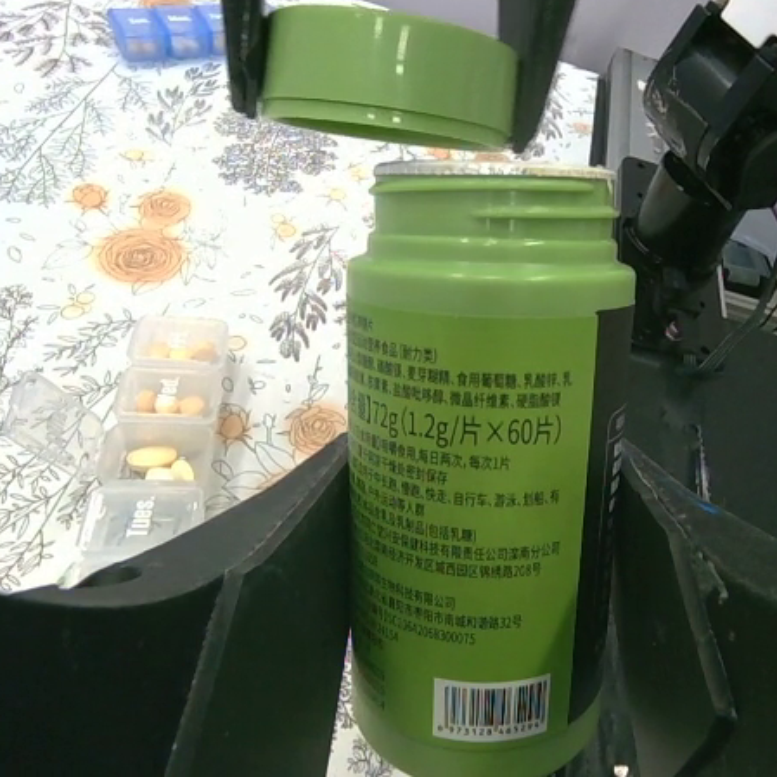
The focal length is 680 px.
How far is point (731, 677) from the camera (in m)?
0.068
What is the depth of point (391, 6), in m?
0.630
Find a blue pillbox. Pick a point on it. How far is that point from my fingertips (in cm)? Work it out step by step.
Where the fingertips would meet: pixel (483, 450), depth ≈ 14.9 cm
Blue pillbox: pixel (156, 33), depth ≈ 45.7 cm
Ahead = object depth − fingertip depth = 45.7 − 14.9 = 30.8 cm
Right of the fingertips ≈ -22.6 cm
Down from the fingertips ≈ -24.5 cm
Distance = √(ahead² + right² + down²) = √(30.8² + (-22.6)² + (-24.5)²) = 45.4 cm
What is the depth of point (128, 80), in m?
0.445
